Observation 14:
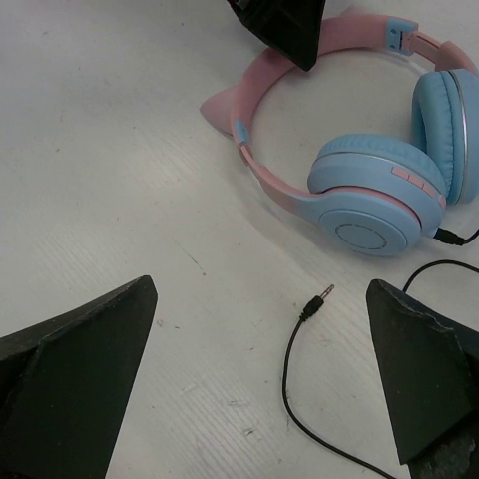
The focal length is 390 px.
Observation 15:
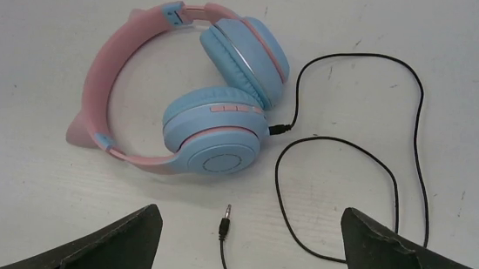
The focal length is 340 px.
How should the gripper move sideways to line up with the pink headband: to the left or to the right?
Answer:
left
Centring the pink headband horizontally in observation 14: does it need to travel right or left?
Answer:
left
